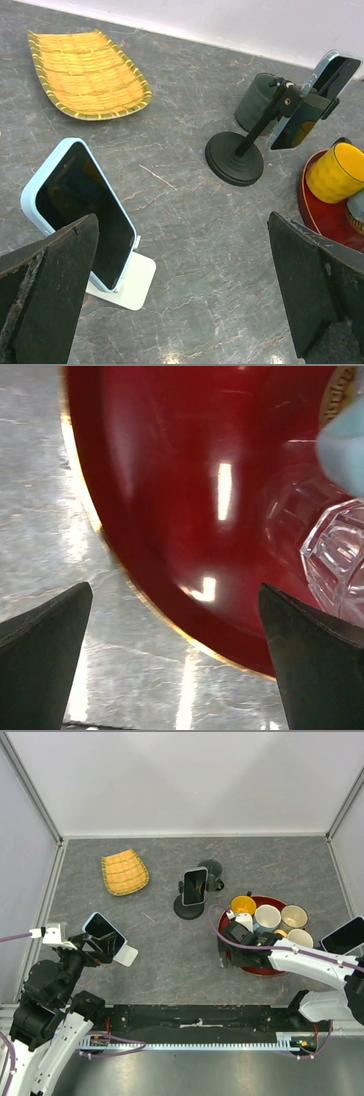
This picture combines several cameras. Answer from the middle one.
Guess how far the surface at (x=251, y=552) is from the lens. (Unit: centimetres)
16.9
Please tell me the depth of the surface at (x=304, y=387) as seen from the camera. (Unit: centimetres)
14.1
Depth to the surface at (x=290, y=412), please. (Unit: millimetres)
145
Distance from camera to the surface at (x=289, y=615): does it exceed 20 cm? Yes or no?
No.
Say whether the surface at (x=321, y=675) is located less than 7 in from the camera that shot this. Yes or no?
Yes.
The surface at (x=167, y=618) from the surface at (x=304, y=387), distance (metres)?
0.134
